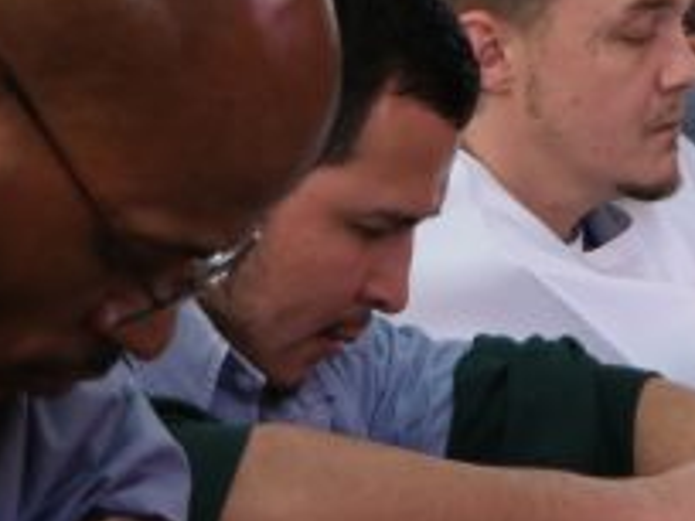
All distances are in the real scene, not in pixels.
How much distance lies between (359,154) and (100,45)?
2.80 ft

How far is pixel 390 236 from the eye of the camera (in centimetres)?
266

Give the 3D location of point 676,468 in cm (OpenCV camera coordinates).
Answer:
(25, 16, 268)

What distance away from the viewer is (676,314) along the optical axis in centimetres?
339

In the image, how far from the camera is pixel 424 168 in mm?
2662

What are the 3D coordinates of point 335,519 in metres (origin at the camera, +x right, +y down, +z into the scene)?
(-0.01, 0.17, 2.28)

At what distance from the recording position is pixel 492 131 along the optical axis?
3501 mm

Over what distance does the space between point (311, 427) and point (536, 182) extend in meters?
1.01

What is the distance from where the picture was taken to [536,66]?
3.50 metres

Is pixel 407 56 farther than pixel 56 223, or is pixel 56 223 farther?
pixel 407 56

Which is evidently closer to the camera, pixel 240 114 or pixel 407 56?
pixel 240 114

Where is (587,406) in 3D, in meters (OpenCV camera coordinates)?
(0.20, 0.12, 2.86)

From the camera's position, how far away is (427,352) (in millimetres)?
2940

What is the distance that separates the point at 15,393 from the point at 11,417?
2.5 inches

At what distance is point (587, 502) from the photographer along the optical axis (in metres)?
2.47

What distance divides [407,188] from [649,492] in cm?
31

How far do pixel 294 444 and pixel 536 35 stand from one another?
1.24 metres

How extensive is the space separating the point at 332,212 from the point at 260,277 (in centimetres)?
7

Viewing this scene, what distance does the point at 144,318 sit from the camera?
189 centimetres

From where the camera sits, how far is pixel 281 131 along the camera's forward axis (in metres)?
1.83
